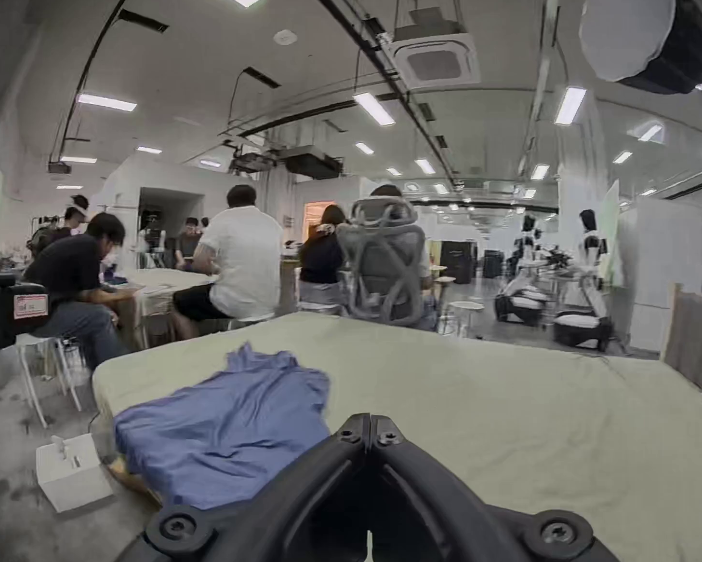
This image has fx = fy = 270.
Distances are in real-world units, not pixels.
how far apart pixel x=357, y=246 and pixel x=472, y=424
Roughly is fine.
around 112cm

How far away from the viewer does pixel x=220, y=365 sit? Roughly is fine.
around 77cm

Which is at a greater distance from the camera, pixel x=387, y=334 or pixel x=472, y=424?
pixel x=387, y=334

